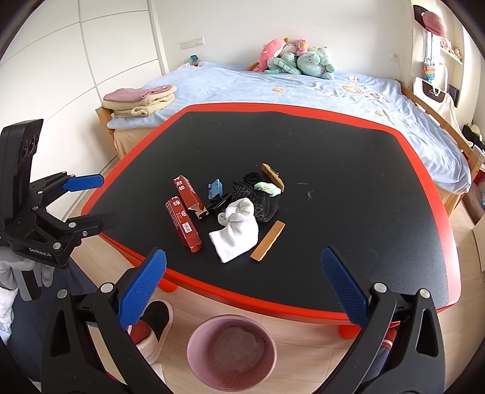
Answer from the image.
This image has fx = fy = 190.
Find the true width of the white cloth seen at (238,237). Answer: 0.052m.
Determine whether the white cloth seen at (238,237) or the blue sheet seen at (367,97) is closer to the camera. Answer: The white cloth.
